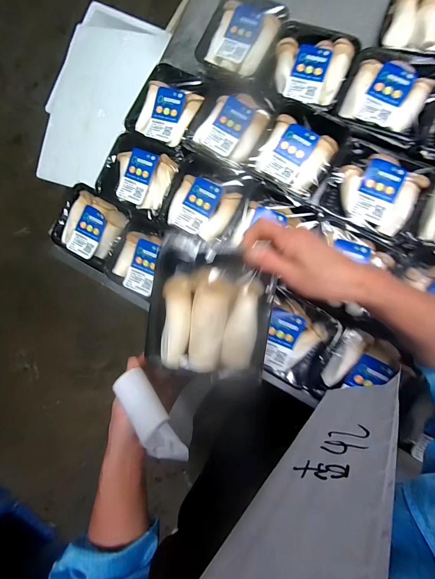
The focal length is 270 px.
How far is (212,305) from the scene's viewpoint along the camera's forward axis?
0.986ft

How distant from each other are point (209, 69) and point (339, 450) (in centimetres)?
68.5

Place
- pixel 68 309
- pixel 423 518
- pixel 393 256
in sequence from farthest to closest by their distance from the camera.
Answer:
pixel 68 309, pixel 393 256, pixel 423 518

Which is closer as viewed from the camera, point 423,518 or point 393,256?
point 423,518

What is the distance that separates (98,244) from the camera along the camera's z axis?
55.1 cm

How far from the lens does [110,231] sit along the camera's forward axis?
547mm

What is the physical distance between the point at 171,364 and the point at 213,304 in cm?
8.8

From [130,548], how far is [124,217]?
1.714ft

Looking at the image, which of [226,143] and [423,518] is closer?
[423,518]

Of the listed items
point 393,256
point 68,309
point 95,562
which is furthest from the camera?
point 68,309

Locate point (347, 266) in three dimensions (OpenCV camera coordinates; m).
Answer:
(0.126, -0.022, 0.260)

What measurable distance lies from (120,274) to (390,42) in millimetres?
666

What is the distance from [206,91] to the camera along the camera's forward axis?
0.534 m

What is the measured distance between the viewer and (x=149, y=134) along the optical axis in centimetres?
53.6

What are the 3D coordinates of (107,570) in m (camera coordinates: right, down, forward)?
(-0.126, 0.321, 0.306)

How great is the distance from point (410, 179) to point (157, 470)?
1.690 m

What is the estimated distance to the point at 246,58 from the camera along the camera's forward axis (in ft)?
1.722

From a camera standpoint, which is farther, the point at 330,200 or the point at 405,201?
the point at 330,200

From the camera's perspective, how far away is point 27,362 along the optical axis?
1.631 metres

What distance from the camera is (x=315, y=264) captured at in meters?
0.261

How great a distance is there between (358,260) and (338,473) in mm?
355

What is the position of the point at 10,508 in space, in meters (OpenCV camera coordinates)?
(-1.286, 1.364, 1.663)

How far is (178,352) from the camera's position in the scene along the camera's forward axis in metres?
0.314
